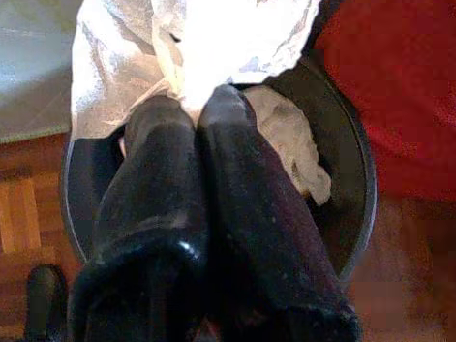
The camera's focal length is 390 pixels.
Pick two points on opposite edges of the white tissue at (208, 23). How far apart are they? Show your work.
Real size ≈ 6.5 cm
Edge pixels: (77, 23), (311, 23)
Size in pixels = 311 − 77 = 234 px
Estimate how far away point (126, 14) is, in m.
0.103
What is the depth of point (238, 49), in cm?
9.8
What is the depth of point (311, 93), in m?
0.400
